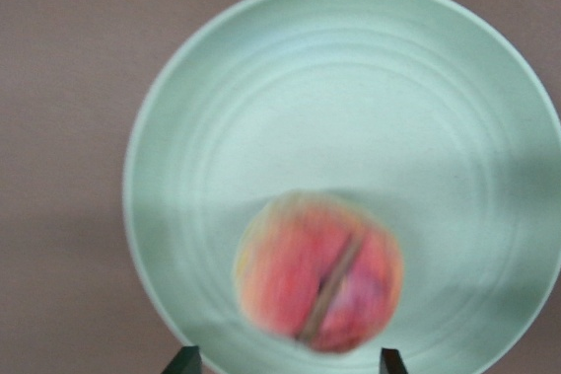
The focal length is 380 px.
Question: Any idea how wide the peach is? Roughly is fine.
Answer: Approximately 0.08 metres.

Question: the depth at the peach? Roughly is fine.
Answer: Approximately 0.17 metres.

